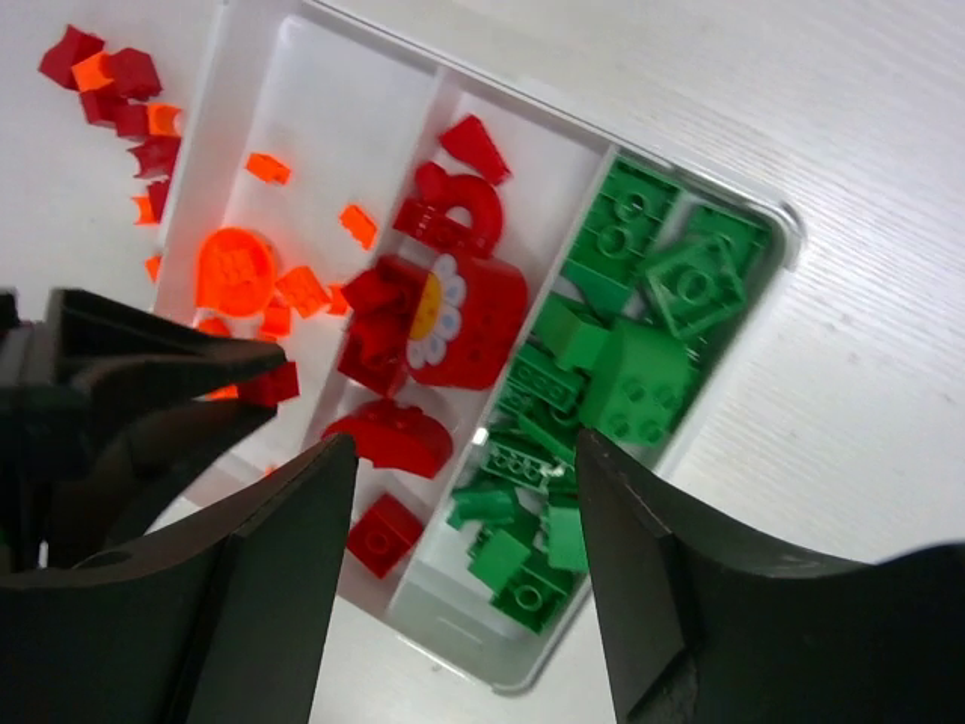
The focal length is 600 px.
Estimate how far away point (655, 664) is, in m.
0.080
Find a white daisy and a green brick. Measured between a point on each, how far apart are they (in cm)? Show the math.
White daisy: pixel (438, 323), depth: about 26.4 cm
Green brick: pixel (641, 376), depth: about 23.8 cm
Difference in the image plane: about 8.6 cm
Depth difference = 26.4 - 23.8 = 2.6 cm
Straight-line distance = sqrt(difference in the image plane^2 + depth difference^2) = sqrt(8.6^2 + 2.6^2) = 9.0 cm
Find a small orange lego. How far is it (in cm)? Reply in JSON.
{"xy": [266, 166], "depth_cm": 29.6}
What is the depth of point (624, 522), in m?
0.095
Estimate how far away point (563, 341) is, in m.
0.249
